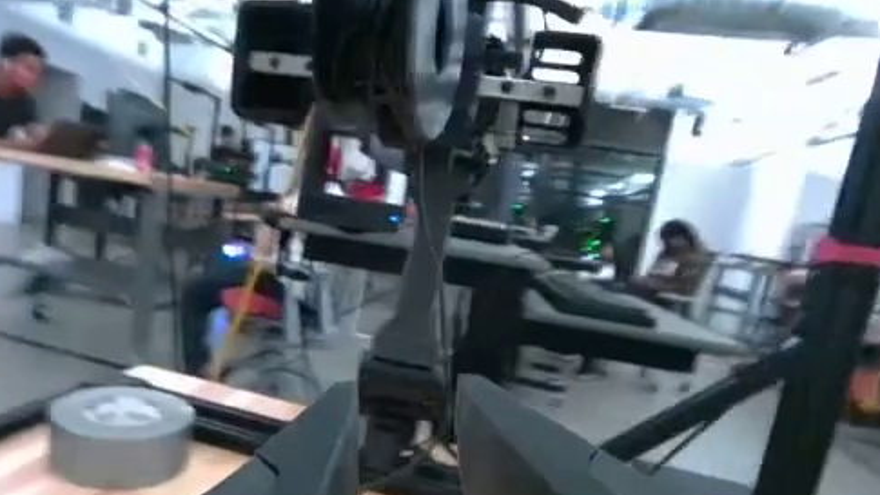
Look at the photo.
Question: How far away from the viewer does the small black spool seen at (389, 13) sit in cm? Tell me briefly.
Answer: 22.1 cm.

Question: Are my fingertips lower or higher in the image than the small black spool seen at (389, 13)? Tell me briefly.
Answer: In the image, the fingertips appear lower than the small black spool seen at (389, 13).

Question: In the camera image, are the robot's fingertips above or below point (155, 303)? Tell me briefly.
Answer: In the camera image, the robot's fingertips are below point (155, 303).

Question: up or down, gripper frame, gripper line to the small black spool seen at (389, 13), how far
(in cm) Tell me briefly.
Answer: 8.3 cm up in the wrist view.

